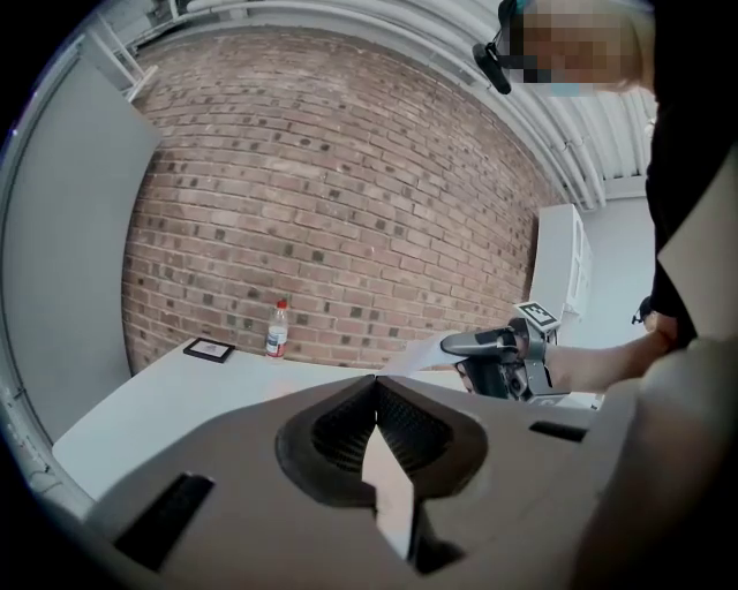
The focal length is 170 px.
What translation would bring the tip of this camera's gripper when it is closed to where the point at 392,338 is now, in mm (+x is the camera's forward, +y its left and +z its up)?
(624, -83, -144)

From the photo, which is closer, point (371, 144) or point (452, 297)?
point (371, 144)

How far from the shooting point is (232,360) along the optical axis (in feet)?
1.566

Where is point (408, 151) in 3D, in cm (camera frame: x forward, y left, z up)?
(63.7, -16.4, 62.6)

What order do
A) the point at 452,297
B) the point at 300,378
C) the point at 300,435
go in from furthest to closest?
the point at 452,297, the point at 300,378, the point at 300,435

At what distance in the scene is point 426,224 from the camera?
709 mm

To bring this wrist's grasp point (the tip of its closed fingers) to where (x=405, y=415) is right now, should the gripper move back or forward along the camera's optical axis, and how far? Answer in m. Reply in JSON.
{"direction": "back", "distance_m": 0.038}

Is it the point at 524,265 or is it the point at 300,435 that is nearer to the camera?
the point at 300,435

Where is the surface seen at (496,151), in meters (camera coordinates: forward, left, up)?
(0.811, -0.826, 0.938)

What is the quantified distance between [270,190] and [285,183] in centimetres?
5.8

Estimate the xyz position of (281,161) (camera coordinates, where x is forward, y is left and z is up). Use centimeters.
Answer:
(50.1, 32.5, 47.5)

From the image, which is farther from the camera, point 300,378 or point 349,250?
point 349,250

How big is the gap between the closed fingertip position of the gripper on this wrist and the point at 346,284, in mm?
547

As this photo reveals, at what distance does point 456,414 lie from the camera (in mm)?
56

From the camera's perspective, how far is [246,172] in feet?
1.536

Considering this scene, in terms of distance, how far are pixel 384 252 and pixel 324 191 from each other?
0.321 meters

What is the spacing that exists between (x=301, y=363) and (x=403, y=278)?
1.729ft

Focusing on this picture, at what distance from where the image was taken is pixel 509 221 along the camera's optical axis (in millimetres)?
896

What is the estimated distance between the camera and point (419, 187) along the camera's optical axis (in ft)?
2.216

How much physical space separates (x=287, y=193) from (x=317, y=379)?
0.660 m

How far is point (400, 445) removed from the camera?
0.075 m

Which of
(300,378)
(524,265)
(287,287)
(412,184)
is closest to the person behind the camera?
(300,378)

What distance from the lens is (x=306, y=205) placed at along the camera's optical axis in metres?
0.556

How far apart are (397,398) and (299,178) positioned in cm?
70.4

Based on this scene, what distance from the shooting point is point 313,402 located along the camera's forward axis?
0.220 feet

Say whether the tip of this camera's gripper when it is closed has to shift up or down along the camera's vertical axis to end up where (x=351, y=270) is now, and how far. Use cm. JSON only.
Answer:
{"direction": "up", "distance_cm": 13.7}

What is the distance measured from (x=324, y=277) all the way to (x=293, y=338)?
258mm
